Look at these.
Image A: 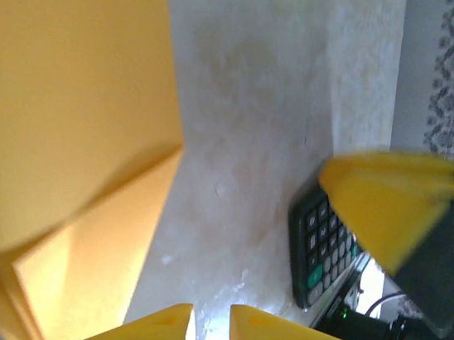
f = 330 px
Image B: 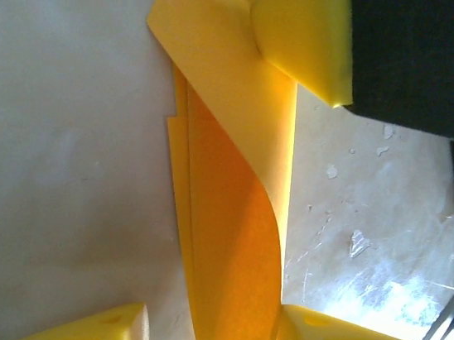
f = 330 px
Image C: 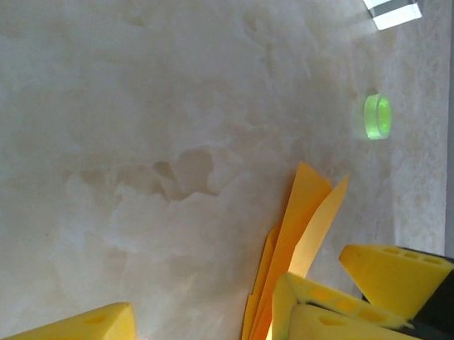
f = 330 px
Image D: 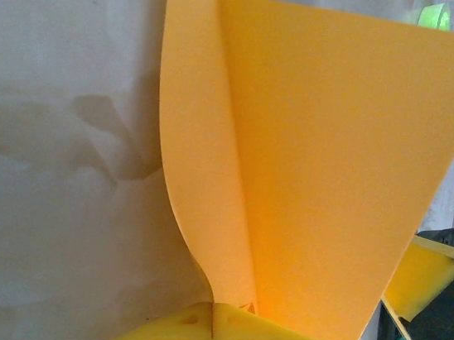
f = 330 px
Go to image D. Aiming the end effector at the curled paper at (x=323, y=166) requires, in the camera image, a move up.
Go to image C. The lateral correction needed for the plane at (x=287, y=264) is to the right.
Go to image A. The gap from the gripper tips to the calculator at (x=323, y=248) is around 9 in.
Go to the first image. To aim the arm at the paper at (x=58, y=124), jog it 2 in to the left and 2 in up.
